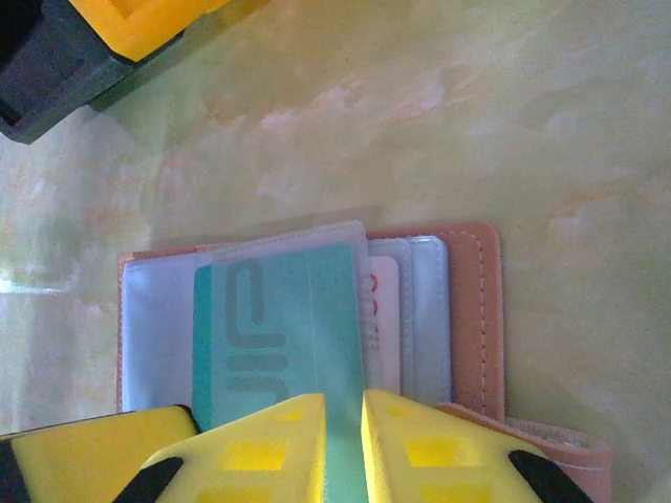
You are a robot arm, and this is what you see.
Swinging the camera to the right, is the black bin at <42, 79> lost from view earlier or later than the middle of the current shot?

earlier

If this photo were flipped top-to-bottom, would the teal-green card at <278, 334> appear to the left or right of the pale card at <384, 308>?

left

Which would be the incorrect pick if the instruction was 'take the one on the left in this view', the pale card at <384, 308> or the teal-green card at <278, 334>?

the pale card

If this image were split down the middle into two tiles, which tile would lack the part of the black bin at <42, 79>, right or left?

right

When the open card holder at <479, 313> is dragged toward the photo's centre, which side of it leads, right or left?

left

